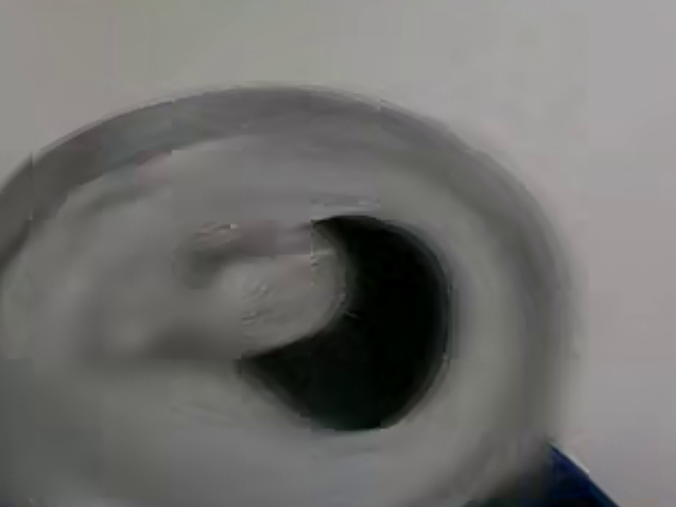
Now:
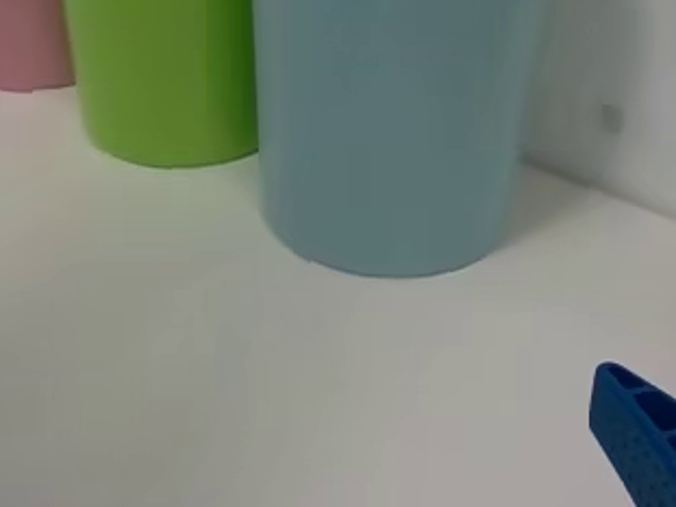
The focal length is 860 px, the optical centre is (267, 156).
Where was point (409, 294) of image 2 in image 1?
out of view
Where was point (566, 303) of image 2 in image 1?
out of view
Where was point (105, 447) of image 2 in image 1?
[185, 31]
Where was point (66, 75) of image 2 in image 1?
out of view
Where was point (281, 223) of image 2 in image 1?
out of view
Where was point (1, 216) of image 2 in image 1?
out of view
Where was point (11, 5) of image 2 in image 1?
out of view
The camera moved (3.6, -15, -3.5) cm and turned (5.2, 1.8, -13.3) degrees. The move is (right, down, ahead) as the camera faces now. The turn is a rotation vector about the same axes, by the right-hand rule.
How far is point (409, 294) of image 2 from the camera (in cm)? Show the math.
Match in image 1: out of view, so can't triangulate
Depth by eye ≈ 44.9 cm
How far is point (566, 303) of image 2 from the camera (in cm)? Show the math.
Match in image 1: out of view, so can't triangulate
Depth by eye ≈ 44.3 cm
